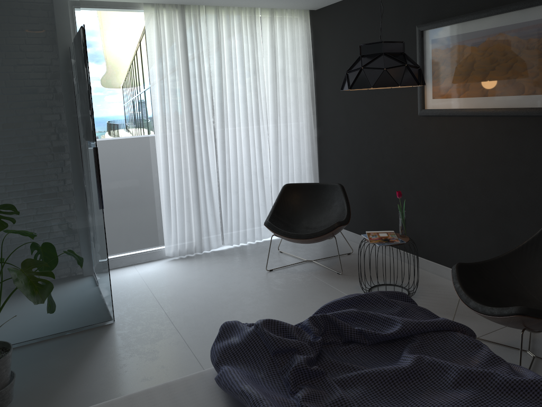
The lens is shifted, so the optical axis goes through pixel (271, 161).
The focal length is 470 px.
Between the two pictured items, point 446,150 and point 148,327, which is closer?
point 148,327

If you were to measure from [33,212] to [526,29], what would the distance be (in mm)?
3409

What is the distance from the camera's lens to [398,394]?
5.15 ft

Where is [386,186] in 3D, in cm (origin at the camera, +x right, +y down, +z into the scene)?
(108, 23, 439)

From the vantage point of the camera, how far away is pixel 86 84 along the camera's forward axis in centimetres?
316

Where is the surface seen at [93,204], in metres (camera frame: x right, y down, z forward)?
(-1.23, 0.30, 3.25)

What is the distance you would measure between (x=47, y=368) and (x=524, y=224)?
3.19 metres

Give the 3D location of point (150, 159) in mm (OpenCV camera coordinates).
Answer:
(-1197, -19, 4649)

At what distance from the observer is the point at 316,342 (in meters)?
1.77

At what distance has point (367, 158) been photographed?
4587 millimetres

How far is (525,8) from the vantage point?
9.75 feet

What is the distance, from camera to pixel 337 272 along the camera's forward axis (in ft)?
13.4

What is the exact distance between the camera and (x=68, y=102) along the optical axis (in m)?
3.12

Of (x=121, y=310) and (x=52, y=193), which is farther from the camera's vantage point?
(x=121, y=310)

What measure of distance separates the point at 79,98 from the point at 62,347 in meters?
1.64

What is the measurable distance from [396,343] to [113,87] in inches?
141

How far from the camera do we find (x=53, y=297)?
3.18 meters

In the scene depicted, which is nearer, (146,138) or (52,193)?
(52,193)

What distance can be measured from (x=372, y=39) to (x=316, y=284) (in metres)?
2.27

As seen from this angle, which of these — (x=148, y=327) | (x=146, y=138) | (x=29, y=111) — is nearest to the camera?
(x=29, y=111)

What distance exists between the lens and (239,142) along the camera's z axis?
4.93 meters

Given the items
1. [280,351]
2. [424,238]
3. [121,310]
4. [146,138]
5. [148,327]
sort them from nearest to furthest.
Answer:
1. [280,351]
2. [148,327]
3. [121,310]
4. [424,238]
5. [146,138]

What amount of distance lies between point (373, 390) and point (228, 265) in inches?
116
